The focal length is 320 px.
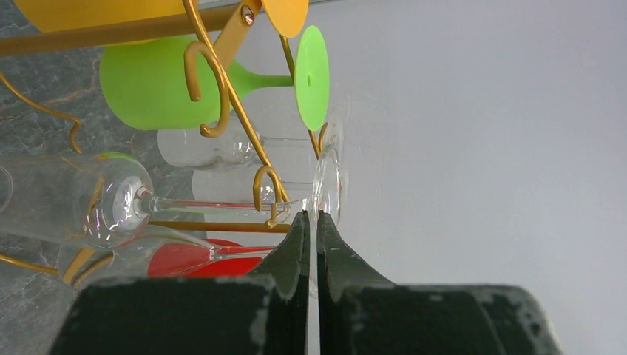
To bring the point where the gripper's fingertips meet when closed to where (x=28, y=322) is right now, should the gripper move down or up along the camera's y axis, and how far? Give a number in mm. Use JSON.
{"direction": "down", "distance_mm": 139}

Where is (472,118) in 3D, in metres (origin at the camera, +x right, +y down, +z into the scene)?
(0.289, -0.114, 0.601)

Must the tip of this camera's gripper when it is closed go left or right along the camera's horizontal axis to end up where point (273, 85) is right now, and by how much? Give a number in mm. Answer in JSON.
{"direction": "left", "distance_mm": 33}

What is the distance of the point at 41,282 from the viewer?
0.365m

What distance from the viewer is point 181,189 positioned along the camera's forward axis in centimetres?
62.0

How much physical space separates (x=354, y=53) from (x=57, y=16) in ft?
1.626

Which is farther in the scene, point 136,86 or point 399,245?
point 399,245

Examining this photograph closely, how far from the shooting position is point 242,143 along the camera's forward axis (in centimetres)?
32.3

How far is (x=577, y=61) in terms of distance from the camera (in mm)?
552

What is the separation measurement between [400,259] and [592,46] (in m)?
0.516

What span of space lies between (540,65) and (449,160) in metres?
0.225

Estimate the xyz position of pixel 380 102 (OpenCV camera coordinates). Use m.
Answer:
(0.120, -0.150, 0.625)

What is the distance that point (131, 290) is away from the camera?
0.033m

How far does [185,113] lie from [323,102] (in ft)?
0.380

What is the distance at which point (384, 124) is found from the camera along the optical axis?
2.077 feet

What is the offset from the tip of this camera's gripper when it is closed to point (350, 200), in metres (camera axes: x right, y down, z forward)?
(0.070, 0.028, 0.531)

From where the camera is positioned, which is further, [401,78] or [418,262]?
[418,262]

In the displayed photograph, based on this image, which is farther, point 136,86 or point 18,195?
point 136,86

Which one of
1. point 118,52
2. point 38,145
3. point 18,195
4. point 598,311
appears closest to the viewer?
point 18,195

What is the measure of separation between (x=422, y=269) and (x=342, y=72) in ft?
1.455

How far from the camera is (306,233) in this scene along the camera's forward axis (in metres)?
0.113

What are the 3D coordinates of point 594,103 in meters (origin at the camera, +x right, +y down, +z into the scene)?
(0.485, -0.134, 0.559)

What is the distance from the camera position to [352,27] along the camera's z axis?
604mm

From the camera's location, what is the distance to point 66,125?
401 millimetres

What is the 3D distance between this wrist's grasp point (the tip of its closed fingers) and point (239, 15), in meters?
0.102

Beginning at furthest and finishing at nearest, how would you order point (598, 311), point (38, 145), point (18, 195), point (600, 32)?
1. point (598, 311)
2. point (600, 32)
3. point (38, 145)
4. point (18, 195)

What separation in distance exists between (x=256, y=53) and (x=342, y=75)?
183 mm
